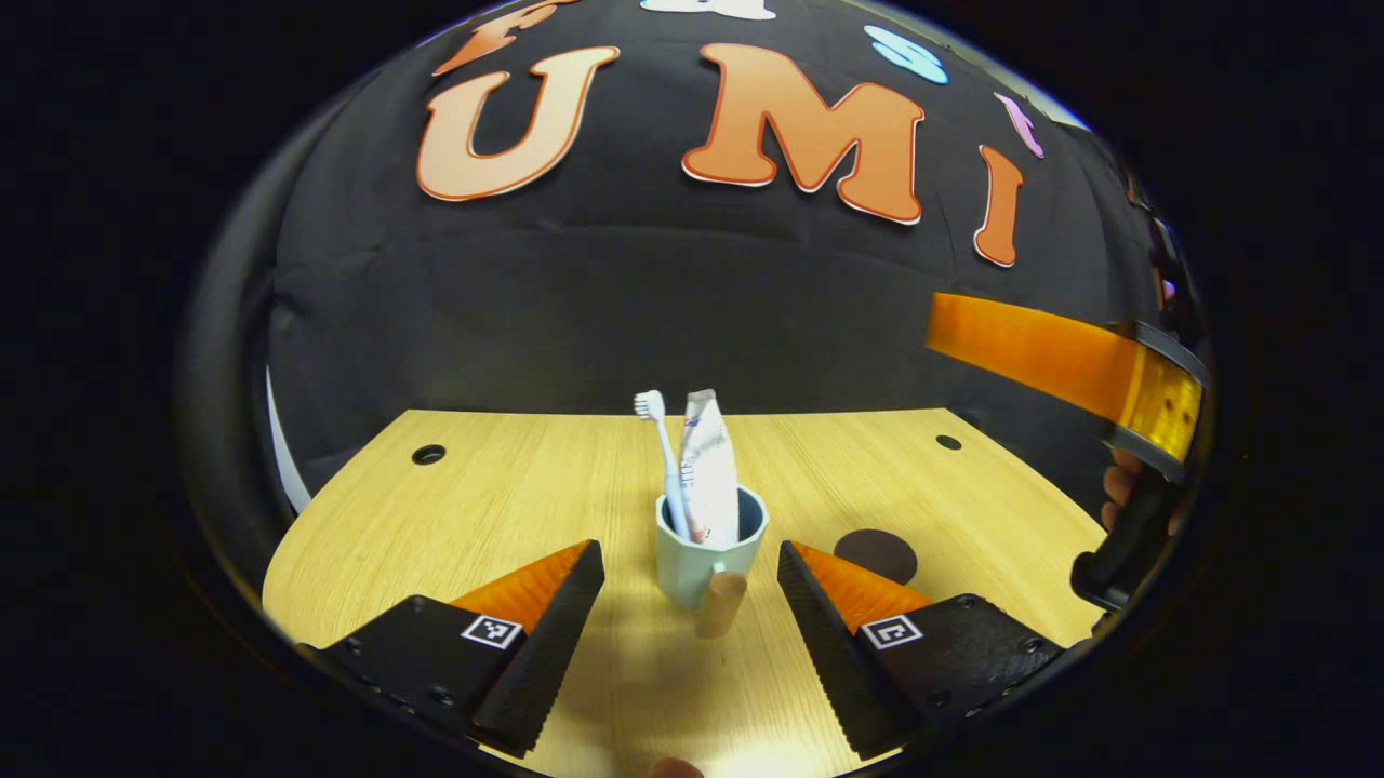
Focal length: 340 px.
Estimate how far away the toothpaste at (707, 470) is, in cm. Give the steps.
True span ~ 3.7 cm
Edge pixels: (682, 474), (734, 466)
Apparent span = sqrt((734 - 682)**2 + (474 - 466)**2) = 53 px
Depth = focal length * true span / apparent span = 340 * 3.7 / 53 = 23.7 cm
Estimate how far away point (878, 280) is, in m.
0.523
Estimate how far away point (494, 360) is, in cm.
51.9
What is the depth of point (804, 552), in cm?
13.3
